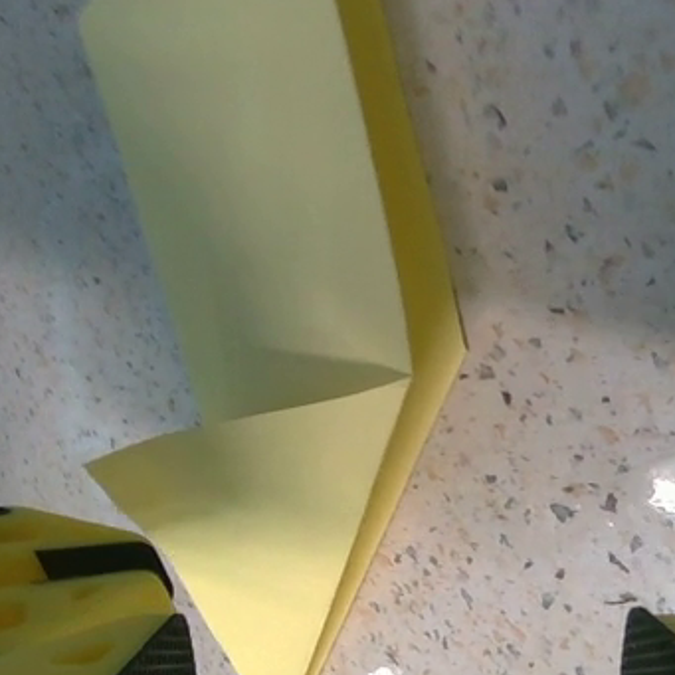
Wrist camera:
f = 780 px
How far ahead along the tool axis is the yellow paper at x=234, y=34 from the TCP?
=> Approximately 91 millimeters
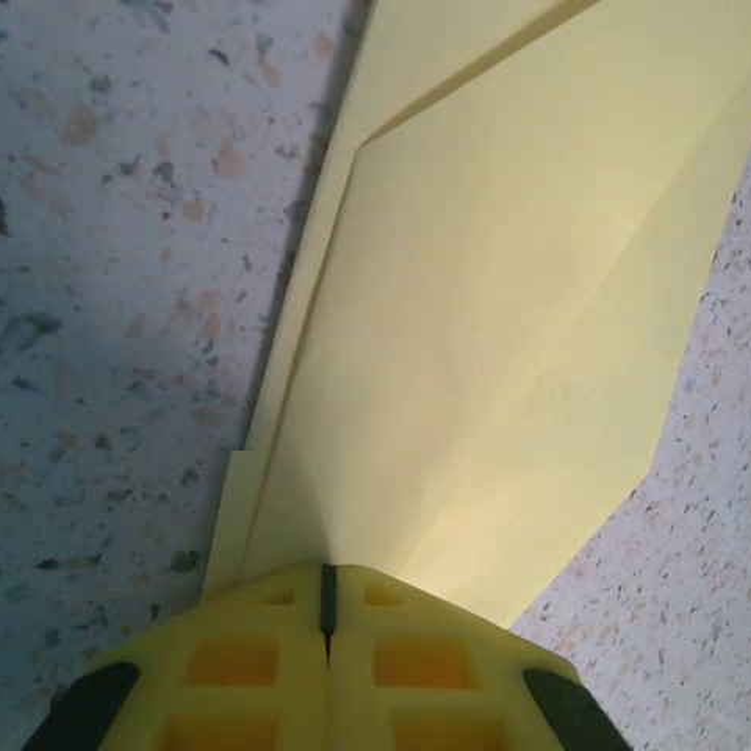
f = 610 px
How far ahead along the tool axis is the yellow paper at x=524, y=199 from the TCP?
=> Approximately 26 millimeters
